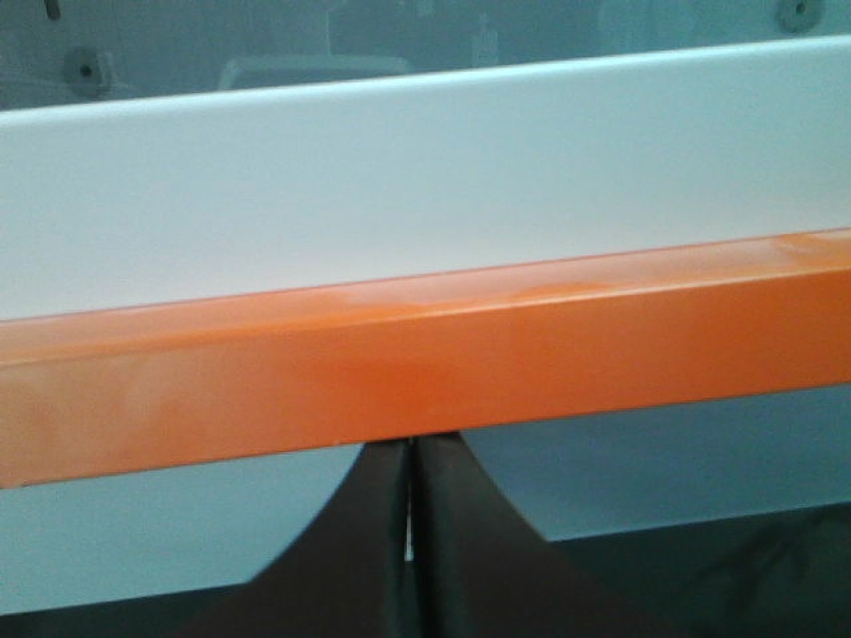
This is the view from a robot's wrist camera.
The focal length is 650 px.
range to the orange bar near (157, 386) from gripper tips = 4.6 centimeters
